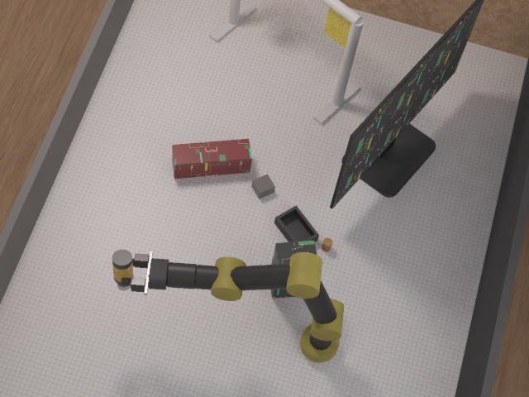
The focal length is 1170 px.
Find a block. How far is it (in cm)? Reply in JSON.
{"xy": [263, 186], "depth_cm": 292.2}
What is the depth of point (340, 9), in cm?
278.4
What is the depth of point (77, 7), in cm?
403.1
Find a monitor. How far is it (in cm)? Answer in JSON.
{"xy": [389, 126], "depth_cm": 280.6}
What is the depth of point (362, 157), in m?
2.763
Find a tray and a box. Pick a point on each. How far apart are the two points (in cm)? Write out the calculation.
Tray: pixel (295, 226), depth ≈ 290.8 cm
Box: pixel (212, 158), depth ≈ 290.2 cm
Difference in the image plane ≈ 26.7 cm
Depth difference = 290.8 - 290.2 = 0.6 cm
Straight-line distance = √(difference in the image plane² + depth difference²) = √(26.7² + 0.6²) = 26.7 cm
